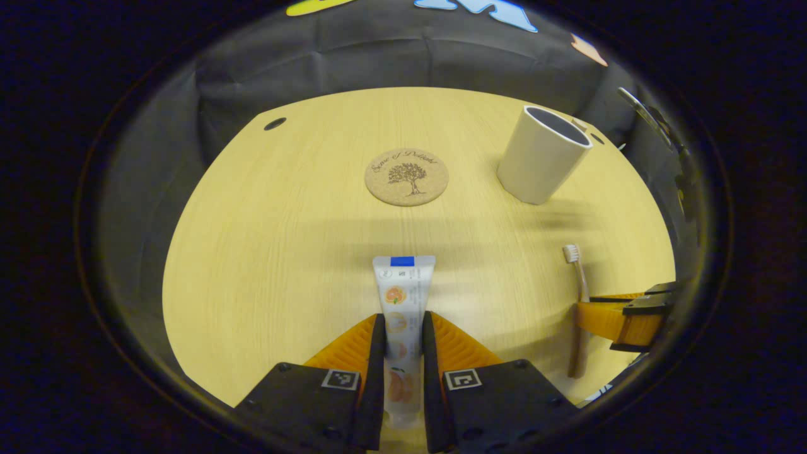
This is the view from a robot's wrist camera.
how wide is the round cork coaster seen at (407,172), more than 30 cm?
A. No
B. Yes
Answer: A.
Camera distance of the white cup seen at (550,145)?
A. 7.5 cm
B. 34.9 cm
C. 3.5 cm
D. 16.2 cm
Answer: D.
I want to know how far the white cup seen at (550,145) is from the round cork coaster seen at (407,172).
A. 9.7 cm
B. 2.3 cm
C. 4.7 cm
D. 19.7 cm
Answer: D.
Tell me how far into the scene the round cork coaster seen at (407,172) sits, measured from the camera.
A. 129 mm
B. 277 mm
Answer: B.
